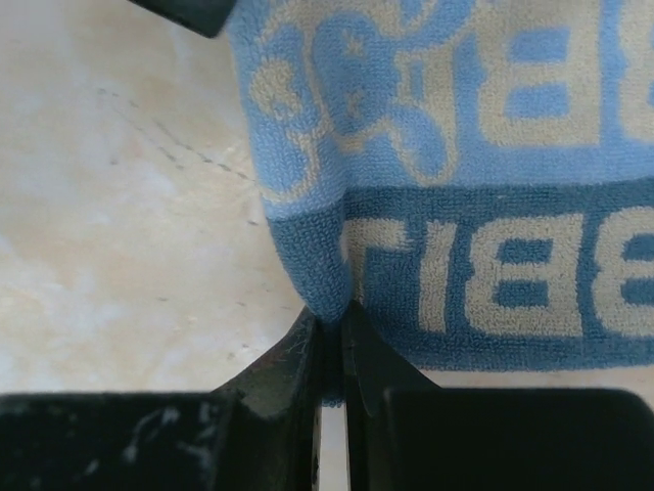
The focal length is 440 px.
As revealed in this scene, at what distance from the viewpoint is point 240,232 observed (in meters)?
0.149

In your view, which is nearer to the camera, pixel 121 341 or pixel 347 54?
pixel 347 54

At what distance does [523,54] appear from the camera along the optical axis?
12.2 cm

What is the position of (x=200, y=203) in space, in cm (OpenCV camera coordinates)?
(-4.1, -1.4, 14.7)

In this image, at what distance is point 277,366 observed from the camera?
0.089 m

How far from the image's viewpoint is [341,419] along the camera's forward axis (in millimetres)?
165

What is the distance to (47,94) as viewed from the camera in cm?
14.1

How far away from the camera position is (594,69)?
12.2 centimetres

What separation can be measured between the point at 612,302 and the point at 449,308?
0.172 ft

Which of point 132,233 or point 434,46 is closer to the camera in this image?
point 434,46

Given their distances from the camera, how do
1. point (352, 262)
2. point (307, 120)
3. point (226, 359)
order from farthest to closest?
1. point (226, 359)
2. point (352, 262)
3. point (307, 120)

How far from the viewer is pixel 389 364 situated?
0.089 m

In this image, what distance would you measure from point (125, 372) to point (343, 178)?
4.22 inches

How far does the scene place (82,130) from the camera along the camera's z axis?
143 millimetres

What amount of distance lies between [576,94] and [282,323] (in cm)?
11.8

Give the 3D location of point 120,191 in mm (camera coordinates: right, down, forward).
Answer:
(-67, -17, 147)

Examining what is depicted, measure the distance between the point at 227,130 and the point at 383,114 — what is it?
0.050 meters
